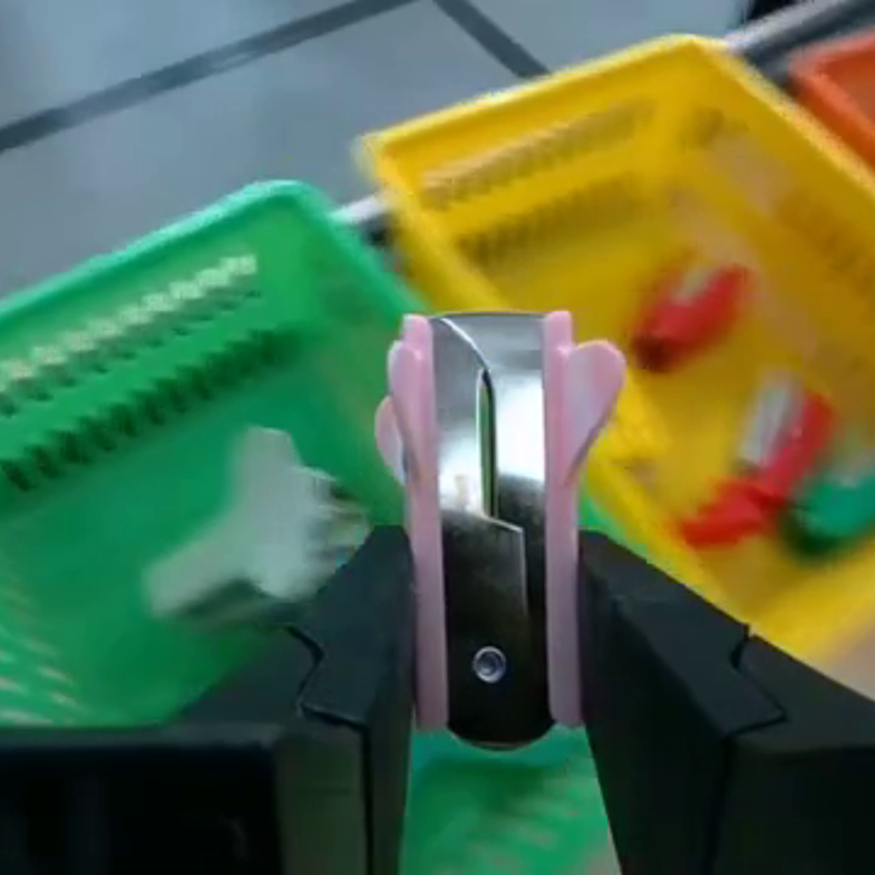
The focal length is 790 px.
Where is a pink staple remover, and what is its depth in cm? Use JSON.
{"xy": [492, 416], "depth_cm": 9.8}
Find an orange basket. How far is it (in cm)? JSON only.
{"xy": [868, 81], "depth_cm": 23.1}
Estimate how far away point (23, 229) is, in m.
1.379
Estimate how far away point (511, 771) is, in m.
0.172
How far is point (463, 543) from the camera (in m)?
0.097
